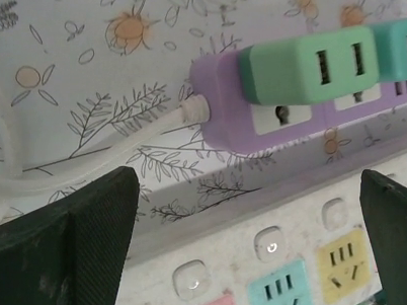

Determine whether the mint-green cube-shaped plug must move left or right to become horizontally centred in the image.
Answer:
left
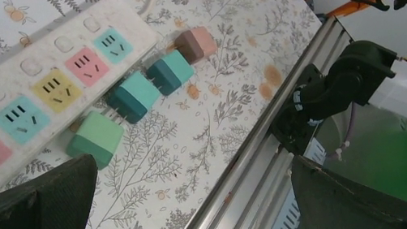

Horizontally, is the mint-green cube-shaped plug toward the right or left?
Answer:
left
